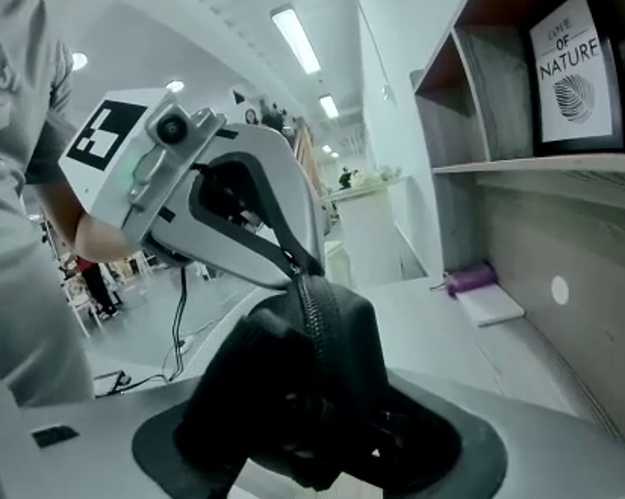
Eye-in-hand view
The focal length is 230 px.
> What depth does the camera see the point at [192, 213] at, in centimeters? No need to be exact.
12 centimeters.
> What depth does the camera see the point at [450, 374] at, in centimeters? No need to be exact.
34 centimeters.
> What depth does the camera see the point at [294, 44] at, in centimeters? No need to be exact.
176 centimeters.
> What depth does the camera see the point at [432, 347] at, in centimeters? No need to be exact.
42 centimeters.
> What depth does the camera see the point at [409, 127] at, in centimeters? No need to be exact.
115 centimeters.
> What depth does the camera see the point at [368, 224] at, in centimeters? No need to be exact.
120 centimeters.
